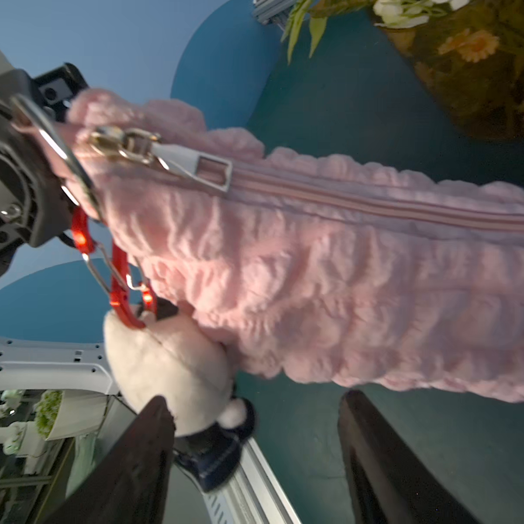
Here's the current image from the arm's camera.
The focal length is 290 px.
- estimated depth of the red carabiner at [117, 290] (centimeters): 13
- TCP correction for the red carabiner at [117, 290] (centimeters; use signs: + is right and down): -6, -2
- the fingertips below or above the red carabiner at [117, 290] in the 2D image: below
